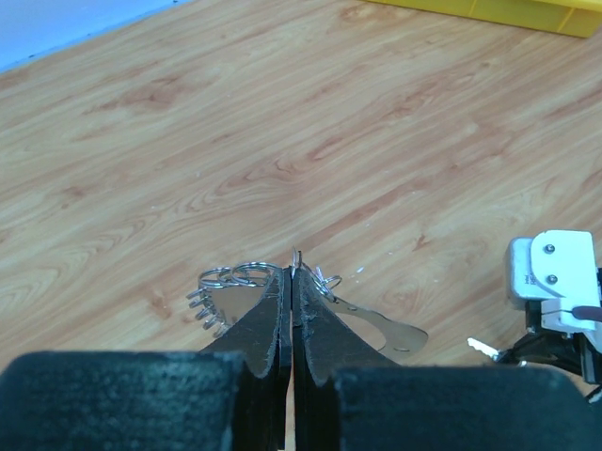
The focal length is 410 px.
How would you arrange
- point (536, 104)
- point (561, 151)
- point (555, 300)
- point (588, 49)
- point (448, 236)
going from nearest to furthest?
point (555, 300)
point (448, 236)
point (561, 151)
point (536, 104)
point (588, 49)

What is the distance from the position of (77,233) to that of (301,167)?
264mm

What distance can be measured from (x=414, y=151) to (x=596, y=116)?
0.25 meters

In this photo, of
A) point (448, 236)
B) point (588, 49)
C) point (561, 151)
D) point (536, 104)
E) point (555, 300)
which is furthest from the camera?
point (588, 49)

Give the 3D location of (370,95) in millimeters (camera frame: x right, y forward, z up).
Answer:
(90, 535, 171)

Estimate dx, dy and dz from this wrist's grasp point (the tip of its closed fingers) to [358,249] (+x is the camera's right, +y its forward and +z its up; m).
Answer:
(0.066, 0.291, -0.007)

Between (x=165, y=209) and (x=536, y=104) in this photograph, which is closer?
(x=165, y=209)

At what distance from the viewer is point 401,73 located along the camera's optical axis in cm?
55.3

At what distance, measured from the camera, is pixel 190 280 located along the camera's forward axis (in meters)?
0.42

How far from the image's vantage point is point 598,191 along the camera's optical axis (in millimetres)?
473

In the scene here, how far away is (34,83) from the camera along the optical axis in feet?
1.79

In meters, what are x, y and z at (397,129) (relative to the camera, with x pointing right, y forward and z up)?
(0.120, 0.511, 0.120)

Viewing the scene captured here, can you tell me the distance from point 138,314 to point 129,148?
0.21m

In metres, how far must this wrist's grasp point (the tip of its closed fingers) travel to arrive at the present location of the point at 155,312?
0.30

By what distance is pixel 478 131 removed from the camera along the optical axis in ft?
1.68

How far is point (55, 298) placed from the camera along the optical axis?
1.362ft

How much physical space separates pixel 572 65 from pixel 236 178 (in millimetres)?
485

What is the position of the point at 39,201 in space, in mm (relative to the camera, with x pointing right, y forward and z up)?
(-305, 466, 28)

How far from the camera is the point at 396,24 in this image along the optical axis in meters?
0.59

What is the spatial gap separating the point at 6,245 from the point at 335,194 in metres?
0.37

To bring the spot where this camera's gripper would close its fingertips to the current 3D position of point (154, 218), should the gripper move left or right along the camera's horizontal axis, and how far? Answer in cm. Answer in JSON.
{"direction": "left", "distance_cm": 16.1}

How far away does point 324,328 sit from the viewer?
0.298 feet

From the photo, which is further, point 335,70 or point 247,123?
point 335,70

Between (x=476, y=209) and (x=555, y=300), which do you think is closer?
(x=555, y=300)

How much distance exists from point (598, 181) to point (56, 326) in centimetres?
61.9

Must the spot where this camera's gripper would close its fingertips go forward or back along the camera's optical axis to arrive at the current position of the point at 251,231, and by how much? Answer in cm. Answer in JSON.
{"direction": "forward", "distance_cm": 30.0}

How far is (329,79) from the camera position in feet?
1.80
